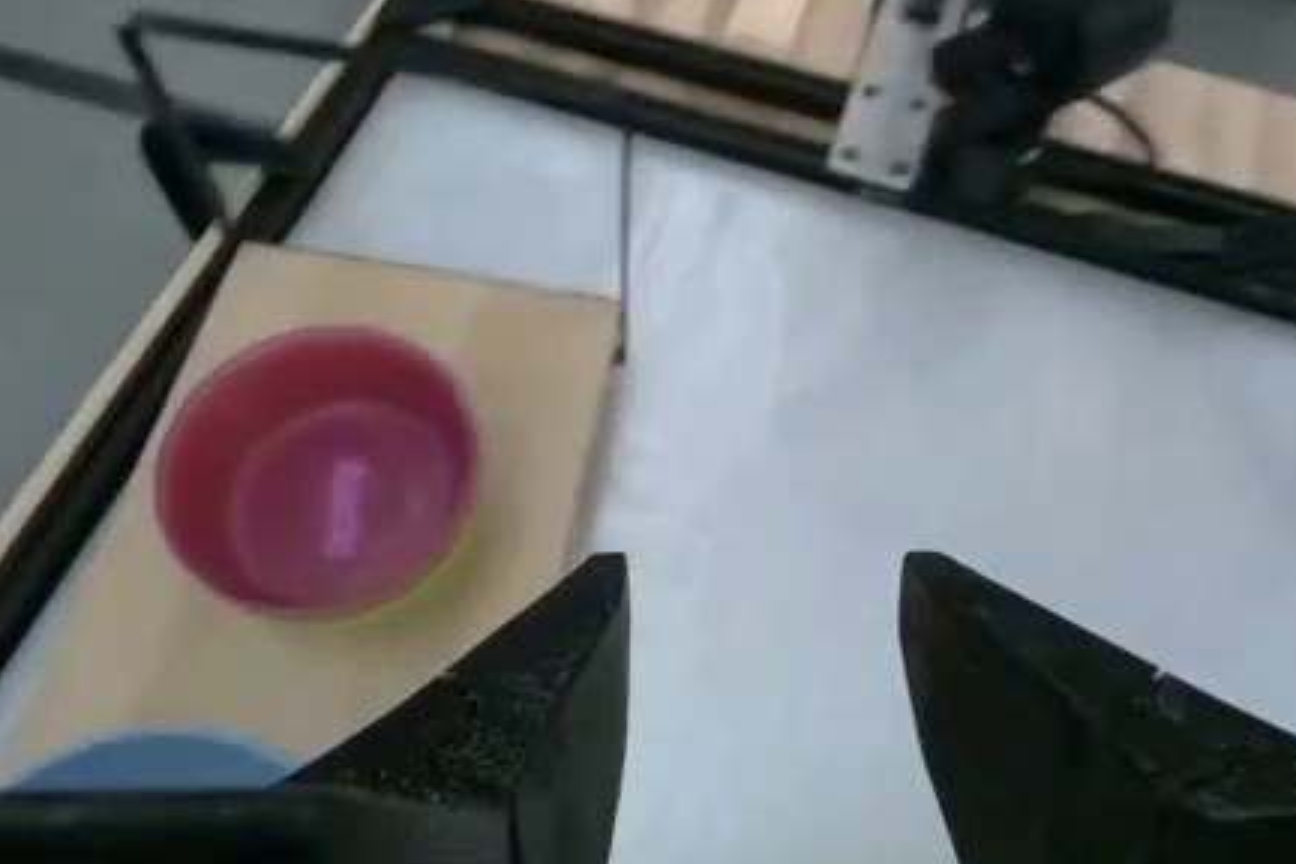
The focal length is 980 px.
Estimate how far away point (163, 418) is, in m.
0.460
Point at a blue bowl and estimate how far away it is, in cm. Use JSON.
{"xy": [160, 760], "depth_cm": 31.4}
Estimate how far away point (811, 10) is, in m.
0.660
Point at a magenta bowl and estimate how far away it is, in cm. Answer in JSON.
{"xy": [319, 469], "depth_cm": 41.6}
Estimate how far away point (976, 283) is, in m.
0.570
